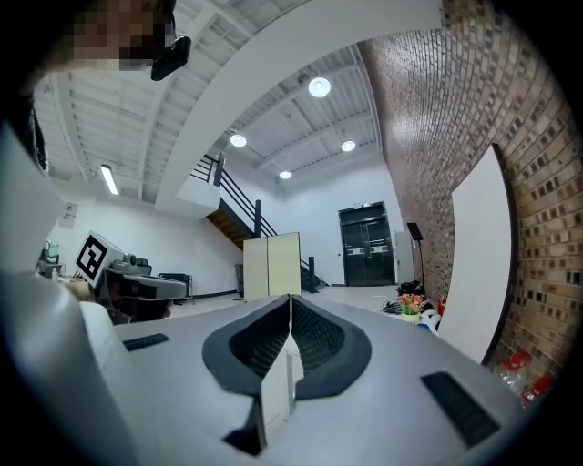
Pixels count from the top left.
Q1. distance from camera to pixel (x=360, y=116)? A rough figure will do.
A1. Estimated at 3.8 m.

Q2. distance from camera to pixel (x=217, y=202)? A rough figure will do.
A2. Estimated at 3.2 m.

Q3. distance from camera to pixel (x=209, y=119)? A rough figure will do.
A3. Estimated at 1.0 m.

